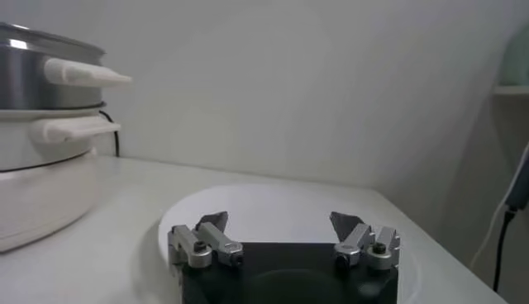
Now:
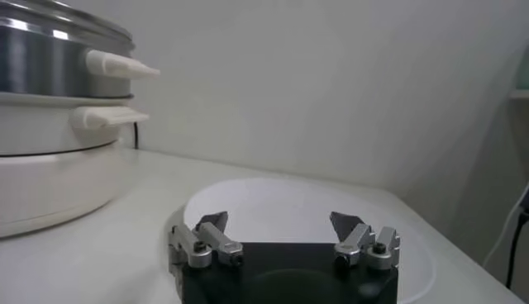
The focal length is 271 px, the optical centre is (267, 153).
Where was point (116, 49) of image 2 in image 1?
[81, 56]
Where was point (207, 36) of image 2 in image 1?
[186, 39]
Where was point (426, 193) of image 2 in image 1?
[413, 193]
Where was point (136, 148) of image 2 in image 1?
[117, 155]
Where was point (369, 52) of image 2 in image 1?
[353, 52]
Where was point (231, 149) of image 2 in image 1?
[215, 154]
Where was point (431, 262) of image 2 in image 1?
[415, 270]
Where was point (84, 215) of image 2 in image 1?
[53, 232]
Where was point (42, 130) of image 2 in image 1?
out of view
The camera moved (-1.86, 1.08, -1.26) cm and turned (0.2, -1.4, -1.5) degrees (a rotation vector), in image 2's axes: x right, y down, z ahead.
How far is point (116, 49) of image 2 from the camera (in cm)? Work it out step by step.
Match in image 1: (81, 56)
Lens distortion: small
Corrected for the turn = (81, 56) rotated by (-0.2, 1.4, 1.5) degrees = (93, 54)
Parallax in x = 93 - 116 = -23 px
Pixels from centre = 93 - 267 = -174 px
Depth = (focal length * move right - pixels from centre * move ahead) / parallax = (271 * (-1.86) - (-174) * (-1.26)) / (-23) = (-504.06 - 219.24) / (-23) = -723.3 / (-23) = 31.4 cm
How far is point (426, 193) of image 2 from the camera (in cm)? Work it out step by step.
Match in image 1: (413, 193)
Lens distortion: small
Corrected for the turn = (413, 193) rotated by (-0.2, 1.4, 1.5) degrees = (421, 198)
Parallax in x = 421 - 426 = -5 px, too small to triangulate
Depth by eye ~ 67.0 cm
